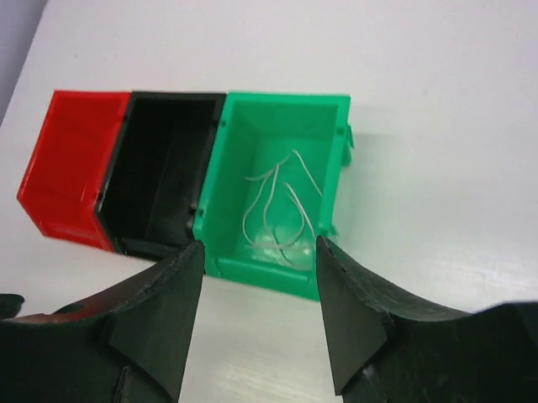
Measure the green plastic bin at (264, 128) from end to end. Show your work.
Real size ≈ 18.0 cm
Edge pixels: (251, 284), (295, 95)
Size in the image = √((295 - 251)² + (284 - 95)²) = 194 px
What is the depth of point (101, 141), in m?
0.437
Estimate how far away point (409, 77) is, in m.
0.355
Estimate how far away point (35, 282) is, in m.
0.437
